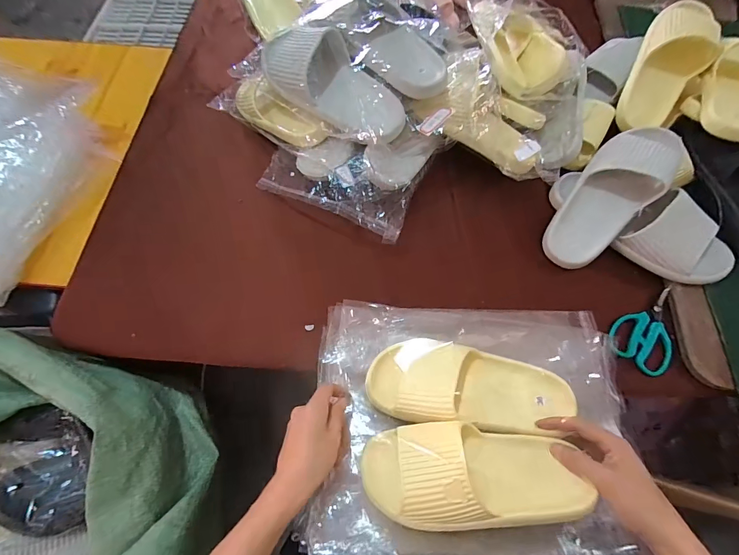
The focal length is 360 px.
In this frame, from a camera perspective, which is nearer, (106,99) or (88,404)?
(88,404)

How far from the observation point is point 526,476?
1.321ft

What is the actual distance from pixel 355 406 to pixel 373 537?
0.146 m

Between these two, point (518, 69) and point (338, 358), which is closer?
point (338, 358)

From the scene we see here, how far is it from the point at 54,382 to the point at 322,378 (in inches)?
13.25

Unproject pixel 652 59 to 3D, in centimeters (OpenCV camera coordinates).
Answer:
(51.7, -39.8, 65.6)

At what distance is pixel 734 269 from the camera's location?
1.846 ft

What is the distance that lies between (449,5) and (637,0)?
48.4cm

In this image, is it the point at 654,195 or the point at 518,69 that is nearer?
the point at 654,195

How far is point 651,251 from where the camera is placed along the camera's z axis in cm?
56.4

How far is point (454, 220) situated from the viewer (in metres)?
0.620

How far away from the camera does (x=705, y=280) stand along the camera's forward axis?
1.810ft

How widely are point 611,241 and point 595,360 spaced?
0.201m

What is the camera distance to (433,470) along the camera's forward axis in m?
0.372

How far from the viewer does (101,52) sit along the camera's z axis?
0.863 metres

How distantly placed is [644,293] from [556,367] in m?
0.214

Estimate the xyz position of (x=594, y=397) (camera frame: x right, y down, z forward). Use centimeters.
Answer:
(30.5, 16.3, 48.7)

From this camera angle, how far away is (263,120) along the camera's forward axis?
61.5 centimetres

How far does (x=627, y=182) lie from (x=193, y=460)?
83.5 cm

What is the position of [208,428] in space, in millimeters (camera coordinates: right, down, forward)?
(-271, 255, 606)

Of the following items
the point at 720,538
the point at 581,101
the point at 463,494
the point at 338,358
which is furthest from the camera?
the point at 720,538

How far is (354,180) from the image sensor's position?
55.4 cm

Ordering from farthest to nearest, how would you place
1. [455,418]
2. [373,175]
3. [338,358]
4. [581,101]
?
1. [581,101]
2. [373,175]
3. [338,358]
4. [455,418]
